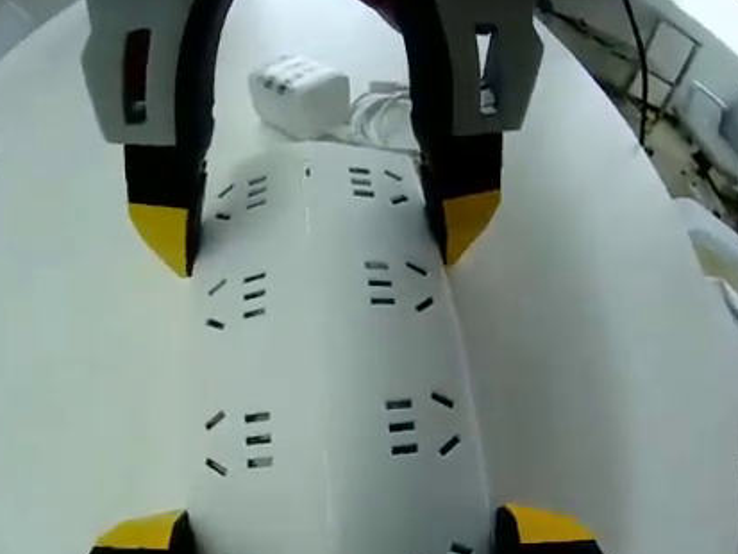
Depth comparison between the white power strip at x=326, y=429 and the point at x=556, y=283: which is farther? Answer: The more distant is the point at x=556, y=283.
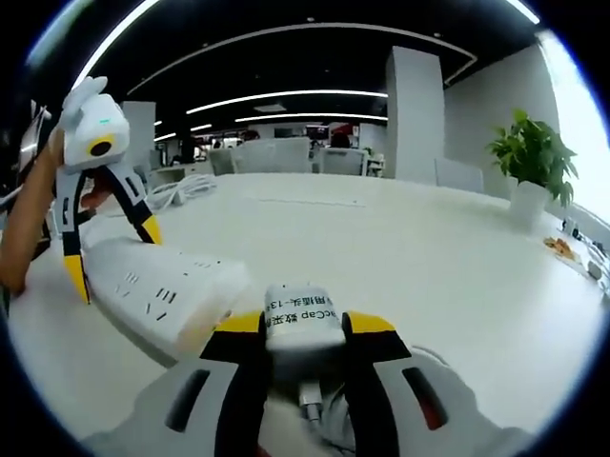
Depth comparison between the point at x=279, y=125 and the charger at x=302, y=319: which is farther? Answer: The more distant is the point at x=279, y=125.
